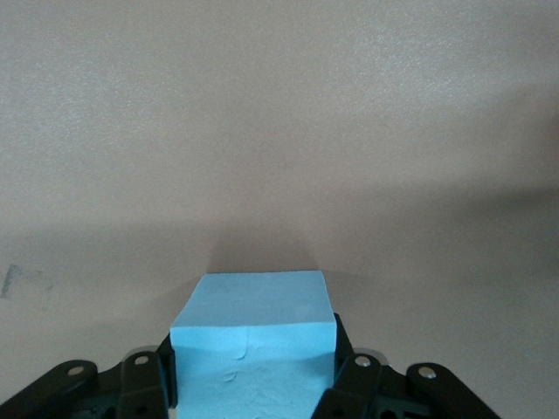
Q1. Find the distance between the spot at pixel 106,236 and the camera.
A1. 6.7 inches

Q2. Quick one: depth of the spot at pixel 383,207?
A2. 6.6 inches

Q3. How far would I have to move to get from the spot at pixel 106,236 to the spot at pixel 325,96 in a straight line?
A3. 5.0 inches

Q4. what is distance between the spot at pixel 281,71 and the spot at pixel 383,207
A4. 3.2 inches

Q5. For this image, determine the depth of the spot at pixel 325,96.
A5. 6.2 inches

